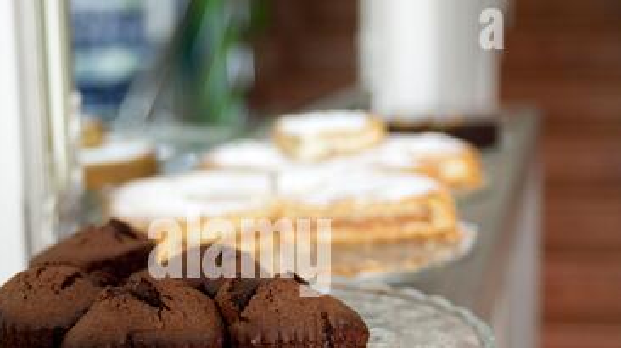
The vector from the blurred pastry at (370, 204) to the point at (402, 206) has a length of 0.02 metres.
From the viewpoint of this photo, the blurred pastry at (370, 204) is 1.33 metres away.
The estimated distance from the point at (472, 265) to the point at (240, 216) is 0.16 metres.
